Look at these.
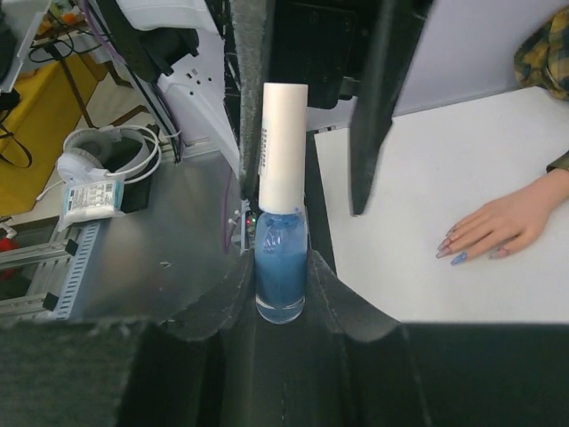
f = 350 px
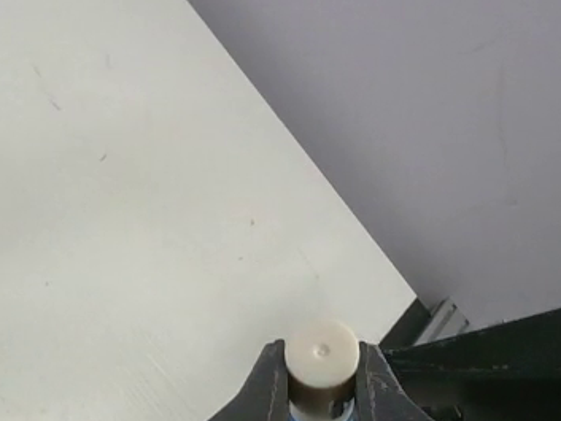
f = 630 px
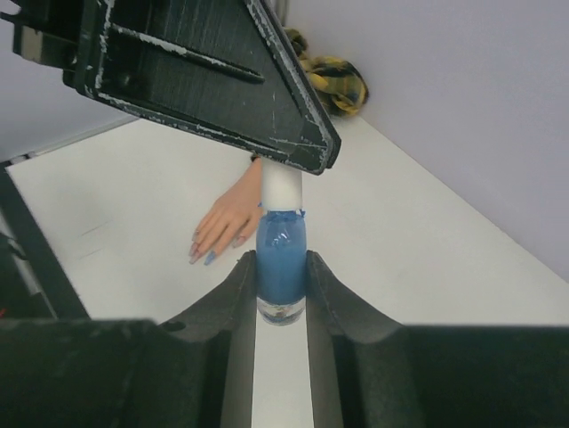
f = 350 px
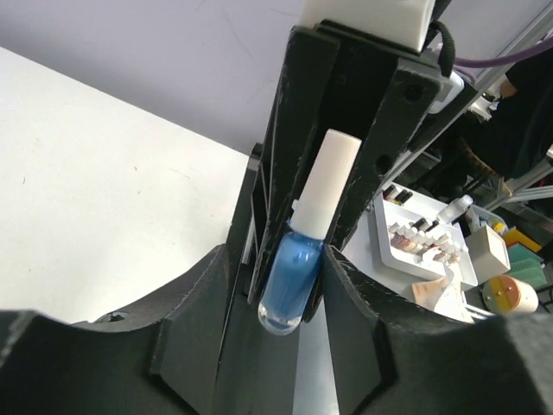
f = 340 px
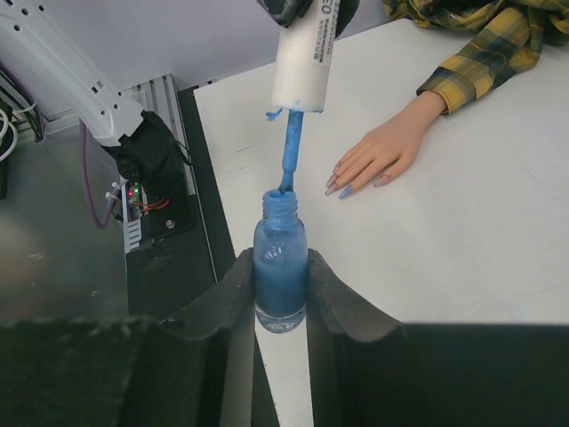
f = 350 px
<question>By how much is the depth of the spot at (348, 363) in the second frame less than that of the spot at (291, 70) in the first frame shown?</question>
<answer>5.2 cm.</answer>
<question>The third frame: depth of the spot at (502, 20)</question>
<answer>54.2 cm.</answer>
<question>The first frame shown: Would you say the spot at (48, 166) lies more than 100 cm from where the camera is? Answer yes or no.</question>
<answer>Yes.</answer>
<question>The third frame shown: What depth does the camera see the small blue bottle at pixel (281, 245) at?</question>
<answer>13.1 cm.</answer>
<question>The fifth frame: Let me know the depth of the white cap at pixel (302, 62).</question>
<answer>9.4 cm.</answer>
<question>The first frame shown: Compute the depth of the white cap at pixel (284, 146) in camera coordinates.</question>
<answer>11.6 cm.</answer>
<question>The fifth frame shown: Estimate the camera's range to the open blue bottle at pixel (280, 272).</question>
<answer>11.9 cm.</answer>
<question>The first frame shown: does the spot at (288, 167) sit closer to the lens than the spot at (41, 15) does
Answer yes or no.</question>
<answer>Yes.</answer>
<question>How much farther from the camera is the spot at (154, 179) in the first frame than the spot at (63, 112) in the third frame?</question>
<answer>13.5 cm.</answer>
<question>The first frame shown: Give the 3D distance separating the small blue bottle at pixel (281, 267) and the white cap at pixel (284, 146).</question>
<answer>4.4 cm.</answer>
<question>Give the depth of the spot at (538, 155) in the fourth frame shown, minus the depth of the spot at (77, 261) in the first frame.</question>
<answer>86.6 cm.</answer>
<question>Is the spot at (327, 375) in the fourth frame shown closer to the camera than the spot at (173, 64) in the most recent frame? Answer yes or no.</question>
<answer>Yes.</answer>
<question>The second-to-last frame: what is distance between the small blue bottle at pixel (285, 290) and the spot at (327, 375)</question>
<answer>49.9 cm.</answer>
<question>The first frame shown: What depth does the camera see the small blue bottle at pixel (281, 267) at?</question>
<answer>13.0 cm.</answer>
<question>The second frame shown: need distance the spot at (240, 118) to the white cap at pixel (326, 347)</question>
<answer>70.3 cm.</answer>
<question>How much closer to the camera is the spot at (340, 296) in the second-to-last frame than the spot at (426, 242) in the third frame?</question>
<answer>55.5 cm.</answer>
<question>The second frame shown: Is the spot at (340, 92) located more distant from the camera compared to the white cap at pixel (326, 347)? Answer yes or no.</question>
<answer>Yes.</answer>
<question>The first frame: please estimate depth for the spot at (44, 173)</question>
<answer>234.9 cm.</answer>
